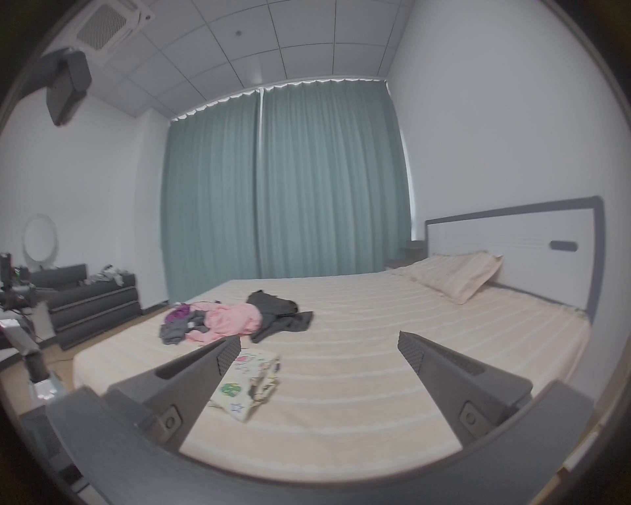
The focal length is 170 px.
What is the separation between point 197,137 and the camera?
5.858ft

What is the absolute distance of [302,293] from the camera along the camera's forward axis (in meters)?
1.096

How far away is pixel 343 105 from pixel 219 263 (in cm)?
248.9

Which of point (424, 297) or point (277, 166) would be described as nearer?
point (424, 297)

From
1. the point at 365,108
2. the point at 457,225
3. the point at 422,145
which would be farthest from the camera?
the point at 365,108

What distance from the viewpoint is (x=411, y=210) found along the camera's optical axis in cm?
176.4

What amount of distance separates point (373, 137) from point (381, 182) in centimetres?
57.0

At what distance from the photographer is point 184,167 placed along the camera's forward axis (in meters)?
1.829

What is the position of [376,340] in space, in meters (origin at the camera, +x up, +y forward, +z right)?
(-0.286, 0.506, 0.202)

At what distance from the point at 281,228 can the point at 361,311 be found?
135.4cm

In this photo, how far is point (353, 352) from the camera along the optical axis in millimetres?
460

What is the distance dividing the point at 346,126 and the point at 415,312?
205.1 centimetres

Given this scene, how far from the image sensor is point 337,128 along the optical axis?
1.723m

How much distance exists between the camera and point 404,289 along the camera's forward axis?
95.5 cm

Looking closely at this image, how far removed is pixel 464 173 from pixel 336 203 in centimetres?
122.5

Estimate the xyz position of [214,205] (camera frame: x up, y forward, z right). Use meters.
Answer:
(0.585, 1.860, -1.231)

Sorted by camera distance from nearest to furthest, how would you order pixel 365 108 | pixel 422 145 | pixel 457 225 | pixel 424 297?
pixel 424 297, pixel 457 225, pixel 422 145, pixel 365 108

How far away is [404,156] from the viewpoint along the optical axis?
1.714 m

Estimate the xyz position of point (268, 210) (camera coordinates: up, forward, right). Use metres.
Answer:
(0.474, 1.834, -0.513)

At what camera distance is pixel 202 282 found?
6.394 feet

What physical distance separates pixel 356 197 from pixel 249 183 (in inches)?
48.37

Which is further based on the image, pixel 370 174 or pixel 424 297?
pixel 370 174

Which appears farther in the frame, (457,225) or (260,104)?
(260,104)
